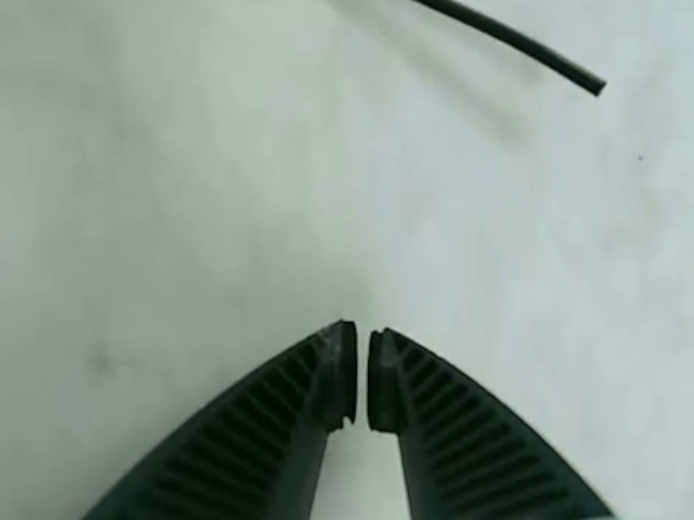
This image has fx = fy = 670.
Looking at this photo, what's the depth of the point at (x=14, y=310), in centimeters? 15.2 centimeters
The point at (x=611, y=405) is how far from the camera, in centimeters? 14.0 centimeters
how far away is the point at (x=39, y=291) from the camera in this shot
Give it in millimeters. 152 millimeters
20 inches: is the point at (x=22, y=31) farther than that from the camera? no
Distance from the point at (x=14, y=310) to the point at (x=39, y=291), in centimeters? 0.7 centimeters
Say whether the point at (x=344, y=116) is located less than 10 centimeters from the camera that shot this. no
